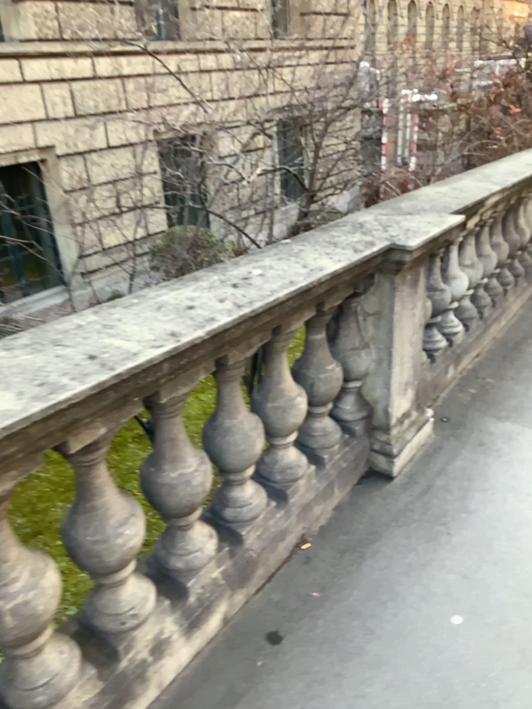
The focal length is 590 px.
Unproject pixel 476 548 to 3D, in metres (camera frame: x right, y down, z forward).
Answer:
(0.76, 0.73, 2.11)

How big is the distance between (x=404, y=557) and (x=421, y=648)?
1.20 feet

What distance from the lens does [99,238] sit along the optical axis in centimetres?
253

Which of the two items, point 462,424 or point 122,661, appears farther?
point 462,424

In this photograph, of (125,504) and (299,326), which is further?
(299,326)

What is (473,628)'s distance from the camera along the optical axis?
181 cm

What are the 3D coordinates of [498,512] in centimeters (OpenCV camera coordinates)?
(91, 65, 229)

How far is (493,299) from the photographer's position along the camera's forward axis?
3678 millimetres

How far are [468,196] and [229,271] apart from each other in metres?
1.49

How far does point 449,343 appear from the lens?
10.8ft

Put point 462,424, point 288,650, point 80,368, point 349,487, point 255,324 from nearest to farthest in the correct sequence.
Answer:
point 80,368
point 255,324
point 288,650
point 349,487
point 462,424

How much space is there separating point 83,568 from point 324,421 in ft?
3.49

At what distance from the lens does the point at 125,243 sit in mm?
2607

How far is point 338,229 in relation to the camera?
218cm

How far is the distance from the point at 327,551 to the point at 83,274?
4.79ft

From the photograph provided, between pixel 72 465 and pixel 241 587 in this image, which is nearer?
pixel 72 465

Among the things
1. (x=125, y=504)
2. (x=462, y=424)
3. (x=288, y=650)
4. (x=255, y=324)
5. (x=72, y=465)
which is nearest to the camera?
(x=72, y=465)

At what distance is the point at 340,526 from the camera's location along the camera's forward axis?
2.23m

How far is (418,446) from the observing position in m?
2.69

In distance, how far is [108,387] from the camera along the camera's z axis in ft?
3.77

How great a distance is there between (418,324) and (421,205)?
0.58 m

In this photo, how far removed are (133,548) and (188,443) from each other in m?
0.57

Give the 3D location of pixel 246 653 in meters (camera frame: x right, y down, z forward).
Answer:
(-0.05, 0.91, 1.74)
